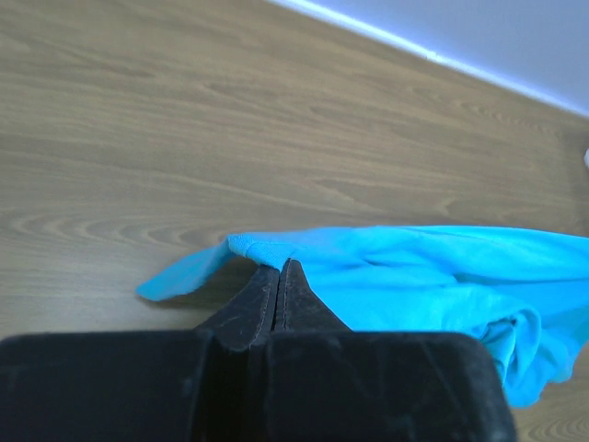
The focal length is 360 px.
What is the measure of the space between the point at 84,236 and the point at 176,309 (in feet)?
0.327

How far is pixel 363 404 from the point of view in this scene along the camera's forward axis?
0.100 feet

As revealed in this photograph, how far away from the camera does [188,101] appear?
0.370 metres

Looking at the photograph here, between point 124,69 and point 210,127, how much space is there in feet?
0.322

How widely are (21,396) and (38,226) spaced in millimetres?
322

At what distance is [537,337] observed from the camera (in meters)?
0.379

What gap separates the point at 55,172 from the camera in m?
0.307

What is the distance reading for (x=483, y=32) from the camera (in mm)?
517

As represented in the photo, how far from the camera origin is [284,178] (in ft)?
1.284

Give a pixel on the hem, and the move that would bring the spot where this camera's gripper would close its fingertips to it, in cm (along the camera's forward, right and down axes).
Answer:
(279,266), offset (-1.7, -0.1, -0.1)

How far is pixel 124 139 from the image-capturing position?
0.336 m

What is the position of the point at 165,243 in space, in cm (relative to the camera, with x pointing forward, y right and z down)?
(32.7, -12.0, 1.6)

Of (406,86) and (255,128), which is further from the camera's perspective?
(406,86)

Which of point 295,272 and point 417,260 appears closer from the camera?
point 295,272

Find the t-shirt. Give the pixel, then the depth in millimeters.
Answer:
[432, 266], 365 millimeters

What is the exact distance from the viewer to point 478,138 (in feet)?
1.758

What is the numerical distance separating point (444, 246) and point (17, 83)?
420mm

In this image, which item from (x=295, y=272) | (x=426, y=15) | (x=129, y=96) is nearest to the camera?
(x=295, y=272)

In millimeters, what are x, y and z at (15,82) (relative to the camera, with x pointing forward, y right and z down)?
(312, -247, -126)
